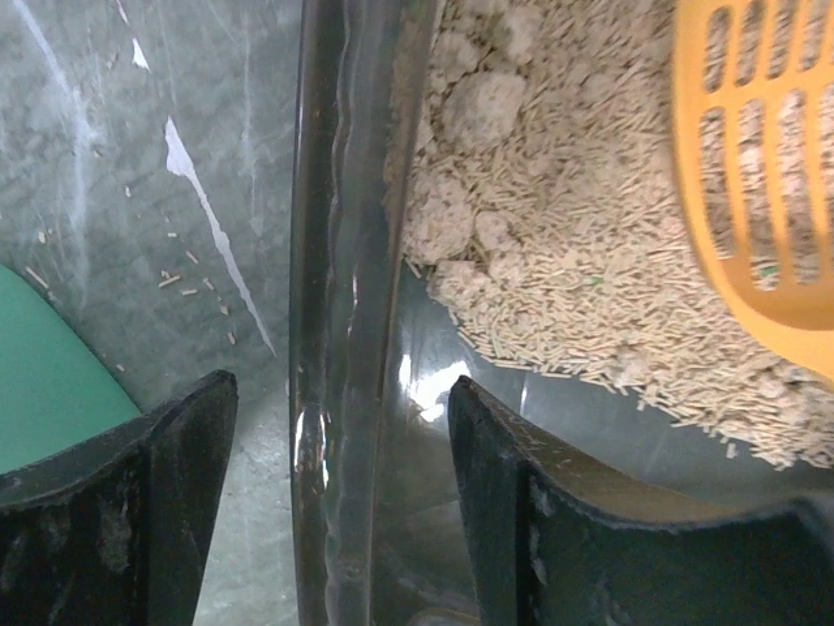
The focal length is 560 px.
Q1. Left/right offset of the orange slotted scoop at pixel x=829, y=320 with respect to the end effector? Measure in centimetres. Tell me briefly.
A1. Estimate: 13.2 centimeters to the right.

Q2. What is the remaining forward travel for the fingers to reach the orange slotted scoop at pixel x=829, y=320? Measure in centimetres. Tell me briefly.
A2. The orange slotted scoop at pixel x=829, y=320: 1.4 centimeters.

